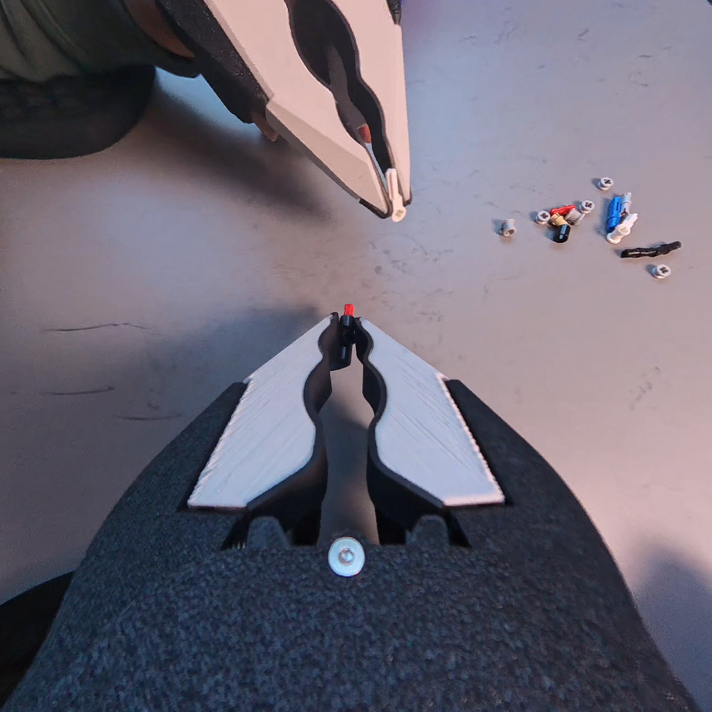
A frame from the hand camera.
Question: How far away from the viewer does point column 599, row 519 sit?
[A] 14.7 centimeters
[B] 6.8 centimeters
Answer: A

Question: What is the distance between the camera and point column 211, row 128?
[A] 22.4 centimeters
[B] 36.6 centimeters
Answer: A

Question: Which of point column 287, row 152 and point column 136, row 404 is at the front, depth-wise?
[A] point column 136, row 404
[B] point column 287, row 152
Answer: A

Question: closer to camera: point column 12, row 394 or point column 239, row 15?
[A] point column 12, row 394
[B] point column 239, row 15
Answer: B

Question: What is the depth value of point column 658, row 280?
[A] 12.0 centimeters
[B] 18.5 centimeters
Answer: B

